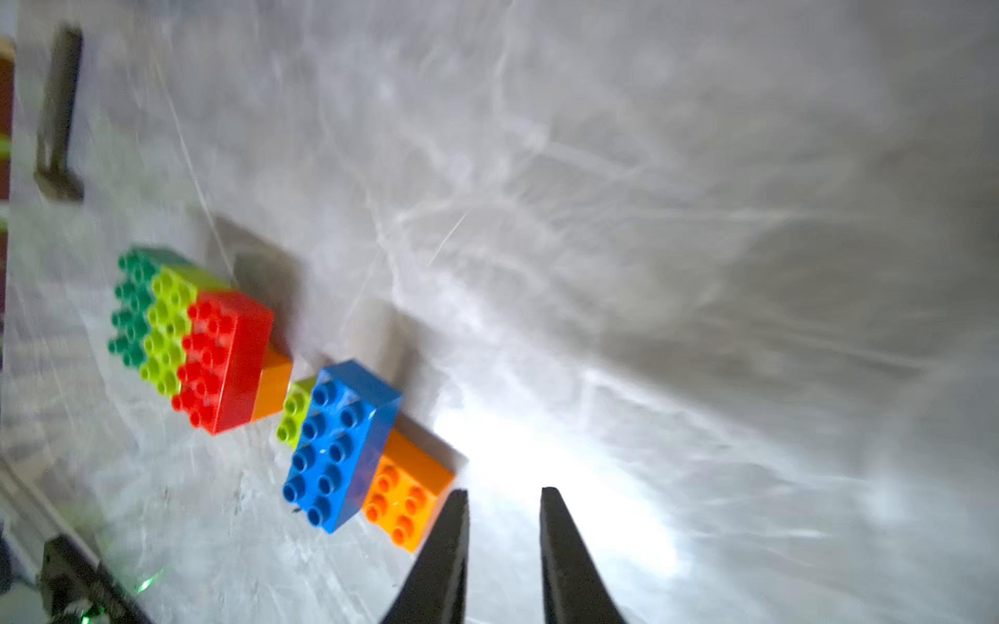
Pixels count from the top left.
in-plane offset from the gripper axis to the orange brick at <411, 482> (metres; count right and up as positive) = -0.041, -0.050
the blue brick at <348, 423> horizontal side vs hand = left
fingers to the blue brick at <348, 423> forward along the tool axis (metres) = 0.049
